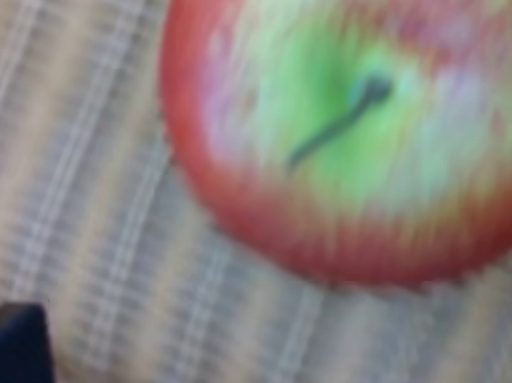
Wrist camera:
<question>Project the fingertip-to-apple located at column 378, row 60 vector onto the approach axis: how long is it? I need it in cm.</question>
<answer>About 1.9 cm along the axis.</answer>
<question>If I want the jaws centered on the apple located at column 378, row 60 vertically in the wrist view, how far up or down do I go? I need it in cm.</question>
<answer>Nudge it 3.8 cm up.</answer>
